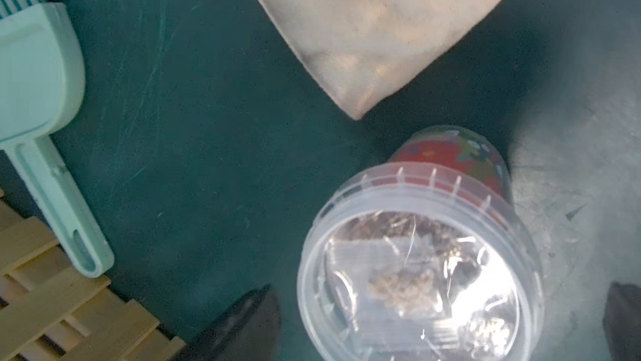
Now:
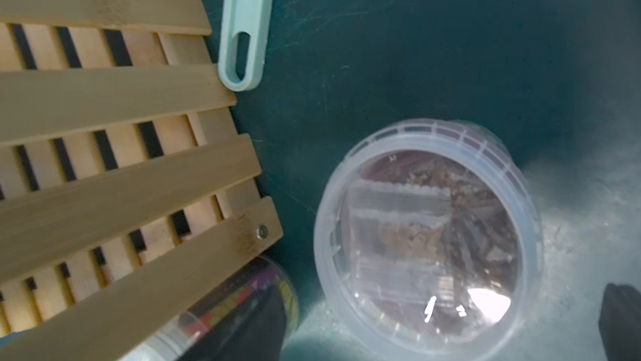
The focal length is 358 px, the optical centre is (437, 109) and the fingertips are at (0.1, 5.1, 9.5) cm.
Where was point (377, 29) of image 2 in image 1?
[163, 173]
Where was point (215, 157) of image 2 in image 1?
[107, 334]
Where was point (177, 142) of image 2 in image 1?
[66, 342]
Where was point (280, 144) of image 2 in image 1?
[177, 285]
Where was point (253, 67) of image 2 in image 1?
[96, 253]
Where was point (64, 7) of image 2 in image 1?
out of view
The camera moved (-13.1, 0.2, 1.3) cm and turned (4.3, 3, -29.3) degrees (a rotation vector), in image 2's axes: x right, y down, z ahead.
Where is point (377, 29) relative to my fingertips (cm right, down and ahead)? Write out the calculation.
Same point in image 1: (163, 173)
Lens distortion: small
With the camera's turn undone = (163, 173) rotated by (-4.3, -3, 29.3) degrees = (129, 49)
Disparity in x = 129 - 377 = -248 px
Pixels from centre = 129 - 437 = -308 px
Depth = (focal length * move right - pixels from centre * move ahead) / disparity = (358 * (-13.1) - (-308) * 1.3) / (-248) = (-4689.8 - (-400.4)) / (-248) = -4289.4 / (-248) = 17.3 cm
Right of the camera ~ -2.9 cm
Down from the camera ~ -3.6 cm
From the fingertips = (right, down, depth) - fingertips = (-2.9, -3.6, 17.3) - (0.1, 5.1, 9.5) = (-3.0, -8.7, 7.8) cm
Between the fingers? no
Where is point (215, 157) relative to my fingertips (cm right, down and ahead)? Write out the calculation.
Same point in image 1: (107, 334)
Lens distortion: small
With the camera's turn undone = (107, 334) rotated by (-4.3, -3, 29.3) degrees = (-24, 169)
Disparity in x = -24 - 215 = -239 px
Pixels from centre = -24 - 437 = -461 px
Depth = (focal length * move right - pixels from centre * move ahead) / disparity = (358 * (-13.1) - (-461) * 1.3) / (-239) = (-4689.8 - (-599.3)) / (-239) = -4090.5 / (-239) = 17.1 cm
Right of the camera = (x - centre x) * depth / focal length = (215 - 437) * 17.1 / 358 = -10.6 cm
Down from the camera = (y - centre y) * depth / focal length = (157 - 109) * 17.1 / 358 = 2.3 cm
From the fingertips = (right, down, depth) - fingertips = (-10.6, 2.3, 17.1) - (0.1, 5.1, 9.5) = (-10.7, -2.8, 7.6) cm
Between the fingers? no
